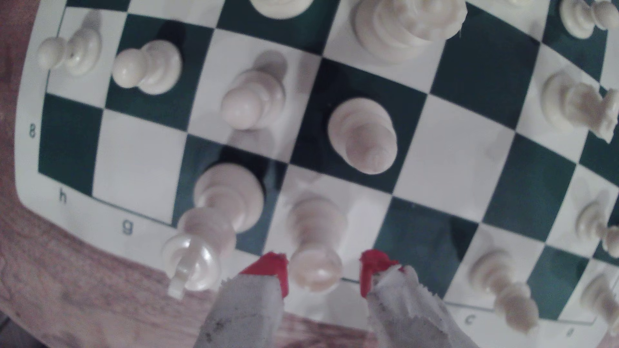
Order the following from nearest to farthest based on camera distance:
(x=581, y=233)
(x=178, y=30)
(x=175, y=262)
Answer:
(x=175, y=262) < (x=178, y=30) < (x=581, y=233)

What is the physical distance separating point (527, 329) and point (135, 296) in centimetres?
15.5

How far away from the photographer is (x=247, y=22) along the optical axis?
116 millimetres

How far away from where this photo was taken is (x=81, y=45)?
10.7 centimetres

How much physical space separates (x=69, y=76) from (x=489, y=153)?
16.2cm

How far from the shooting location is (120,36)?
116 millimetres

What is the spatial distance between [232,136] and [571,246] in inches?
5.83

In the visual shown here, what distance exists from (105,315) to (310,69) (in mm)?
146

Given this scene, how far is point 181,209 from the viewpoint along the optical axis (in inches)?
5.32

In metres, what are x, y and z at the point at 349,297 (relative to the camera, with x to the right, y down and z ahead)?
(0.009, 0.044, 0.147)

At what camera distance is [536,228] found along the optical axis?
139 millimetres

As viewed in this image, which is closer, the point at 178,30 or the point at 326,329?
the point at 178,30

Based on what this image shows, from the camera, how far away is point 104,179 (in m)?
0.132

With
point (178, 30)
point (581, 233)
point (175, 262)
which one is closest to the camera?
point (175, 262)

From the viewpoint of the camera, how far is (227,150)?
129 mm

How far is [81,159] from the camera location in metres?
0.129

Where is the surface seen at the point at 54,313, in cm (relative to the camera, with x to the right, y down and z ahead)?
(-15.0, 7.2, 15.6)

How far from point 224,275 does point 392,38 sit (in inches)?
4.04

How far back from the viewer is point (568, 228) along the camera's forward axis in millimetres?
140

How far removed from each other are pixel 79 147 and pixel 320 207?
9.8 cm

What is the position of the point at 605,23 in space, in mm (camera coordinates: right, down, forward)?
(96, -55, 89)

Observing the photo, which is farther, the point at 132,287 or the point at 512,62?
the point at 132,287

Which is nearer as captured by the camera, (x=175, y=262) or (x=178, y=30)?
(x=175, y=262)
